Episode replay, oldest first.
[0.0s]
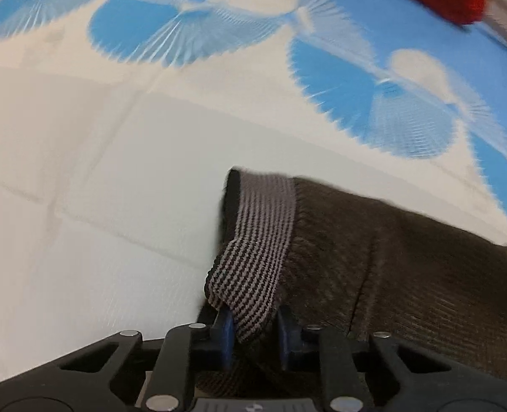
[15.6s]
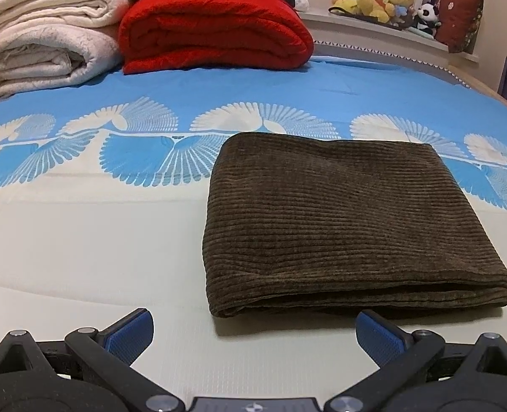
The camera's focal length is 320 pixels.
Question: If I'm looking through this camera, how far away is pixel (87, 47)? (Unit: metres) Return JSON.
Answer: {"estimate_m": 0.748}

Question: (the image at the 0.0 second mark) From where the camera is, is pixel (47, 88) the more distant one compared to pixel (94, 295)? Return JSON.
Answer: {"estimate": true}

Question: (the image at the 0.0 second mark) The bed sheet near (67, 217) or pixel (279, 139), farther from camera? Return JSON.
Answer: {"estimate": "pixel (279, 139)"}

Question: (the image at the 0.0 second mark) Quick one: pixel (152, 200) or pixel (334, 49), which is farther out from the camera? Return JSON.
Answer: {"estimate": "pixel (334, 49)"}

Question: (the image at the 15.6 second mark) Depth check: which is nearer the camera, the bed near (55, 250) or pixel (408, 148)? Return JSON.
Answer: {"estimate": "bed near (55, 250)"}

